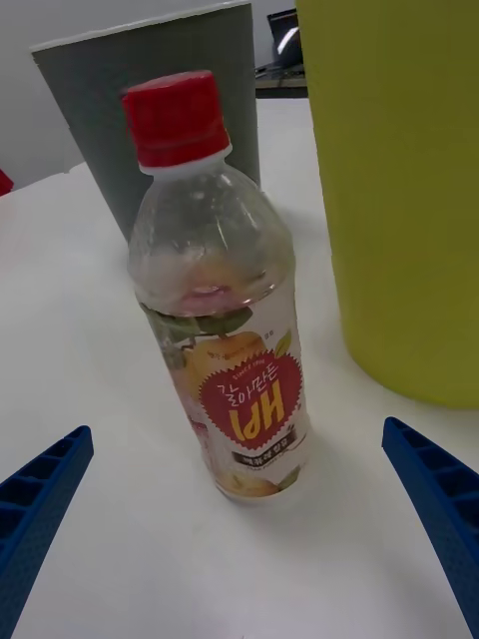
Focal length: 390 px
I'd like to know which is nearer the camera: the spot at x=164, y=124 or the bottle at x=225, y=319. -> The spot at x=164, y=124
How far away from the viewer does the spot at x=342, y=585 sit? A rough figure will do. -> Around 19 centimetres
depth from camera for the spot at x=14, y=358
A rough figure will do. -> Around 38 centimetres
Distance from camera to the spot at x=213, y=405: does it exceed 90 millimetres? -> Yes
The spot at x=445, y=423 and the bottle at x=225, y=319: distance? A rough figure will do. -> Around 19 centimetres
